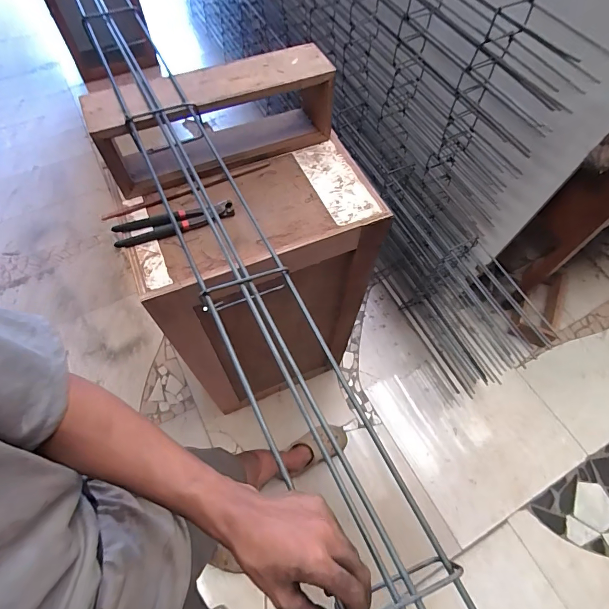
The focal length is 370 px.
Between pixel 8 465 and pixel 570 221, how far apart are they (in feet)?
4.914

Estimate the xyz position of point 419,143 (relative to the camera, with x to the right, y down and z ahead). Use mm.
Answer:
(472, -660, 1513)

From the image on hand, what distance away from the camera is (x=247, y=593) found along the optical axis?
1.159 meters

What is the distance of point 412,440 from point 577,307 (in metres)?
1.001

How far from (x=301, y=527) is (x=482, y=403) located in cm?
133.7

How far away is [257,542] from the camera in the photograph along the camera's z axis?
0.306 m

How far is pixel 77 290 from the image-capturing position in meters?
1.791

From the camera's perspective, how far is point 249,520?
0.321 m

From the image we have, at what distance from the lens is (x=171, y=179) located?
738 millimetres

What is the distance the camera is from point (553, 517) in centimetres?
127.9

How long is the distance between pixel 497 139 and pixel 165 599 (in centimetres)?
133.6

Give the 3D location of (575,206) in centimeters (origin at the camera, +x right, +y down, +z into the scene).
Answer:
(85.9, -31.2, 117.1)

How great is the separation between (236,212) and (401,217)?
901 mm

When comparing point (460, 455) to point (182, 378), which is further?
point (182, 378)

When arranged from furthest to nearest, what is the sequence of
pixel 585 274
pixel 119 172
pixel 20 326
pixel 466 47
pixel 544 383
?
pixel 585 274 > pixel 544 383 > pixel 466 47 > pixel 119 172 > pixel 20 326

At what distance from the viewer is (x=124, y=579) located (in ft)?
1.205

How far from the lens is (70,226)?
1873mm

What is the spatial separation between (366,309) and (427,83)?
2.939 ft

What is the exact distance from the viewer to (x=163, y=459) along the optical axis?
0.335 m

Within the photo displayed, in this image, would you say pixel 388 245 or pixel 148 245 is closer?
pixel 148 245

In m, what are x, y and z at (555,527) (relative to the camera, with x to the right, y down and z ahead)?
(0.863, 0.764, 1.267)

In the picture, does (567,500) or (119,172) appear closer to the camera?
(119,172)

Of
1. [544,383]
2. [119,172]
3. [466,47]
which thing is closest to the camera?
[119,172]
